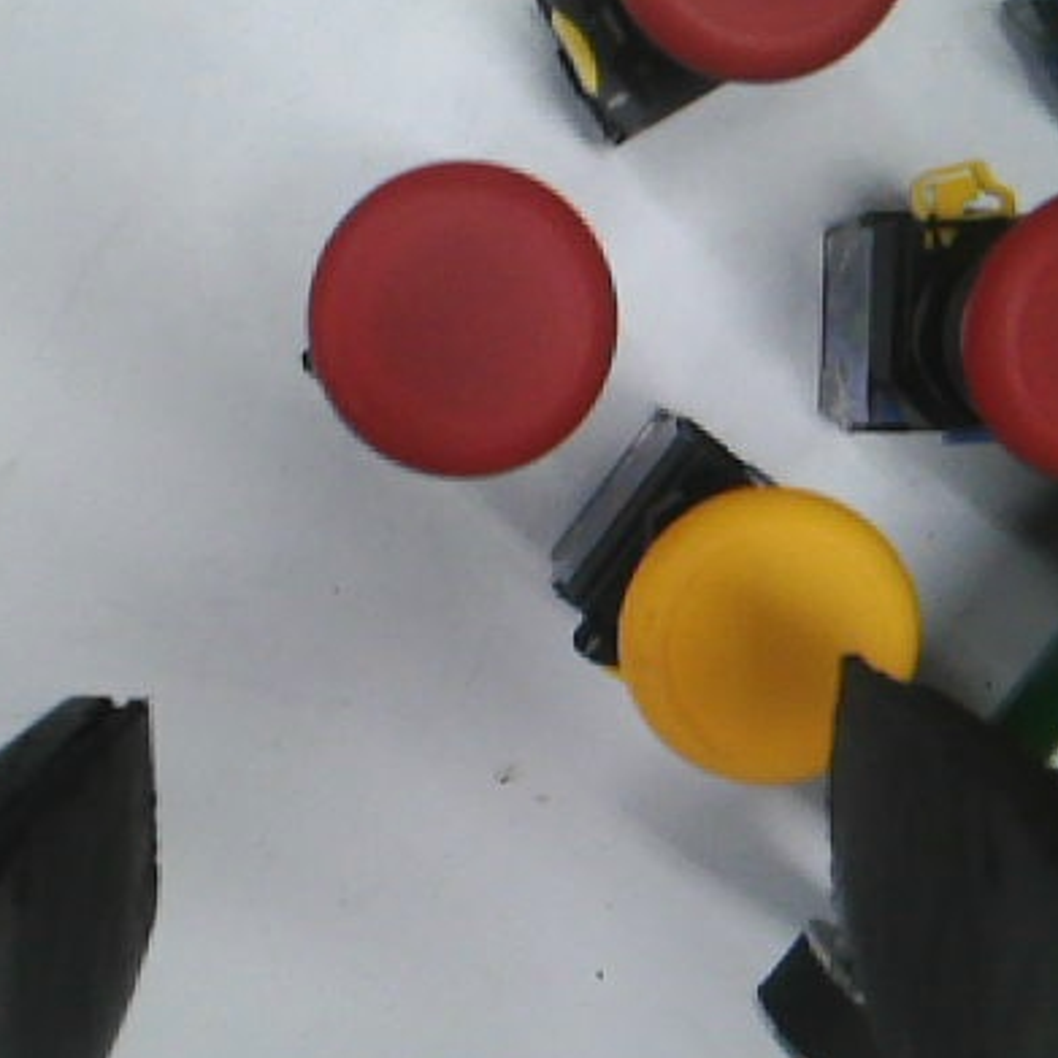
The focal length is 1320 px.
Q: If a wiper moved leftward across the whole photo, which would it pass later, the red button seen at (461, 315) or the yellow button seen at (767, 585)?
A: The red button
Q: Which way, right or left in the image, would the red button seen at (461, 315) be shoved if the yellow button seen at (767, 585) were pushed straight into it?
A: Left
